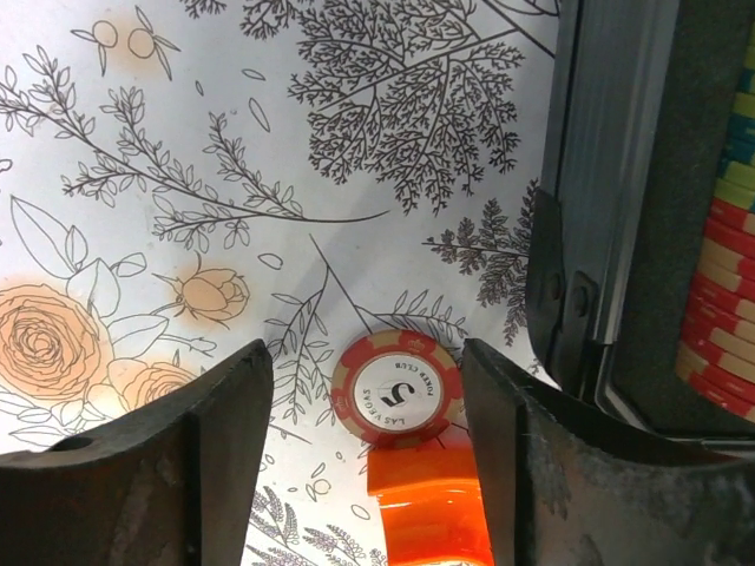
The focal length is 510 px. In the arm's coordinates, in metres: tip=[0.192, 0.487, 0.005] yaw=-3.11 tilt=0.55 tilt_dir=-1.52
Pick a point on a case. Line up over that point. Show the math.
Case: at (583, 212)
Going straight down, the gripper lands at: (366, 347)
Offset right in the picture ≈ 0.045 m
Offset up in the picture ≈ 0.048 m
Picture right, in the arm's axes = (cos(yaw), sin(yaw)) = (cos(-3.11), sin(-3.11)) = (-1.000, -0.032)
Picture up, in the arm's axes = (-sin(yaw), cos(yaw)) = (0.032, -1.000)
Move = offset right × picture right + offset up × picture up = 0.045 × (-1.000, -0.032) + 0.048 × (0.032, -1.000) = (-0.043, -0.049) m
Target = tip + move = (0.192, 0.487) + (-0.043, -0.049) = (0.149, 0.438) m
Distance to move = √((-0.043)² + (-0.049)²) = 0.065 m
Lined up to begin with (within 0.02 m)? 0.065 ≥ 0.02, so no
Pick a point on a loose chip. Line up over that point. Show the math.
Loose chip: at (393, 387)
Going straight down, the gripper lands at: (366, 347)
Offset right in the picture ≈ 0.009 m
Offset up in the picture ≈ -0.013 m
Picture right, in the arm's axes = (cos(yaw), sin(yaw)) = (cos(-3.11), sin(-3.11)) = (-1.000, -0.032)
Picture up, in the arm's axes = (-sin(yaw), cos(yaw)) = (0.032, -1.000)
Move = offset right × picture right + offset up × picture up = 0.009 × (-1.000, -0.032) + (-0.013) × (0.032, -1.000) = (-0.009, 0.013) m
Target = tip + move = (0.192, 0.487) + (-0.009, 0.013) = (0.183, 0.500) m
Distance to move = √((-0.009)² + 0.013²) = 0.016 m
Lined up to begin with (within 0.02 m)? 0.016 < 0.02, so yes
